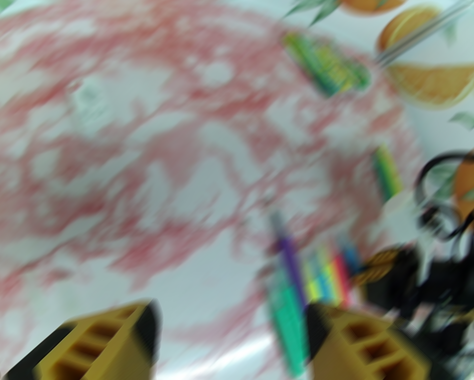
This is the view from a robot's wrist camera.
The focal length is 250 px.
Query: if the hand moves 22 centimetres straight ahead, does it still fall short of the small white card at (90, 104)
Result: nope
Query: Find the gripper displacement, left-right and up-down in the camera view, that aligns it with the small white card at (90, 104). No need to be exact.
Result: 11 centimetres left, then 7 centimetres up
